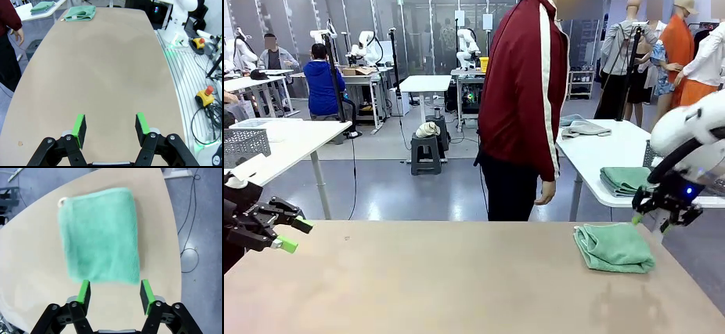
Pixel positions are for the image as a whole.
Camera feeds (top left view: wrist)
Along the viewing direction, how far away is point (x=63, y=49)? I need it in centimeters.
approximately 51.5 centimeters
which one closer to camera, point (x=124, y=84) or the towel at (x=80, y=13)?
point (x=124, y=84)
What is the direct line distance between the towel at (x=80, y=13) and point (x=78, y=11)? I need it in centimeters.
approximately 2.2 centimeters
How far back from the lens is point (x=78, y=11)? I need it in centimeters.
approximately 67.5 centimeters
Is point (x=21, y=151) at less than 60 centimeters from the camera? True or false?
true
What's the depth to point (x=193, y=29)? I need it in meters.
approximately 2.614 meters
